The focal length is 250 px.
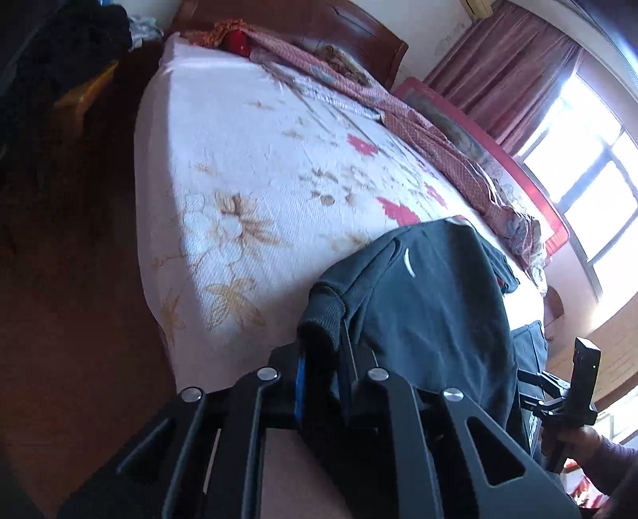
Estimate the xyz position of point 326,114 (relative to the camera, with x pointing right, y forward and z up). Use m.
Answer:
(0.019, 0.534, 0.389)

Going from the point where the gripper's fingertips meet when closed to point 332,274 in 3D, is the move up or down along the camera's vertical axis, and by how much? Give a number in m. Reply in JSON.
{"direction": "up", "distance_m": 0.031}

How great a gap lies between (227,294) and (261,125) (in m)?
0.281

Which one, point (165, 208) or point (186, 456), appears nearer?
point (186, 456)

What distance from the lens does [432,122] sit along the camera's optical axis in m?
1.509

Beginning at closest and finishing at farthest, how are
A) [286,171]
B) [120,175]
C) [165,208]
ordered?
[165,208] < [286,171] < [120,175]

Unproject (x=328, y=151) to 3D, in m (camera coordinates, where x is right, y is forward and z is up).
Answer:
(0.016, 0.359, 0.185)

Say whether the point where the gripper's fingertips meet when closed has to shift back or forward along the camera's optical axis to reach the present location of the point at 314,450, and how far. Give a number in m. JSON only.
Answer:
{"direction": "back", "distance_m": 0.026}

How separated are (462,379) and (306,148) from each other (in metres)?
0.341

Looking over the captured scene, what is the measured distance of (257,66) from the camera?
62.6 cm

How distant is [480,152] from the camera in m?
1.302

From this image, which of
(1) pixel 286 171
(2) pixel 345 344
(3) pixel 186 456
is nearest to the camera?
(3) pixel 186 456

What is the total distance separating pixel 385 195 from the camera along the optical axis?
36.5 cm

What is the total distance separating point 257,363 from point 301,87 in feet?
2.531

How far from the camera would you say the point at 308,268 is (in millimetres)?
183

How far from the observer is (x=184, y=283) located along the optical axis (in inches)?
5.02

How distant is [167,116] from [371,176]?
326mm

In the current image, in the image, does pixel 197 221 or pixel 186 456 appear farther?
pixel 197 221

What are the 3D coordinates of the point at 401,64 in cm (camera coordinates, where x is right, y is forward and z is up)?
(75.4, 156.1, 185.1)

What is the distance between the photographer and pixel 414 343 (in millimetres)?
179

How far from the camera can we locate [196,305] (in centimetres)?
12.3

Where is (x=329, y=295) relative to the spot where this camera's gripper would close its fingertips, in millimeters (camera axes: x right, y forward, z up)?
(6, 7, 20)

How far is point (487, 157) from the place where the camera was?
1274mm

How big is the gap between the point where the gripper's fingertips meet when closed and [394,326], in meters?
0.078

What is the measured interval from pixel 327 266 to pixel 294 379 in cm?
12.5

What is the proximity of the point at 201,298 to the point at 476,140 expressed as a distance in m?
1.903

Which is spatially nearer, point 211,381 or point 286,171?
point 211,381
